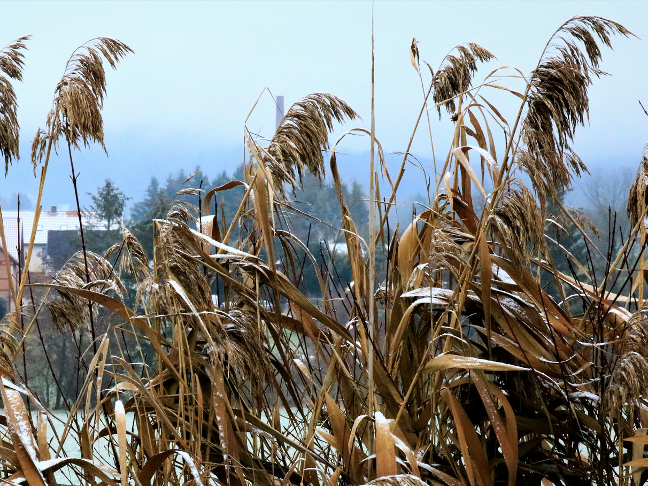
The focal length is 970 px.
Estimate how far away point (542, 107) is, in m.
1.766
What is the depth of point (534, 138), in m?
1.766
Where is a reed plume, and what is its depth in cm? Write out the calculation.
Location: (561, 101)
Endpoints: (535, 190), (587, 16)
Span in pixels = sqrt((587 - 535)^2 + (190 - 16)^2) = 182 px
Real span: about 32.8 cm
Distance from the camera = focal length * real span / span in pixels = 970 * 32.8 / 182 = 174.8 cm
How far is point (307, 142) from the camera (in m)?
1.861
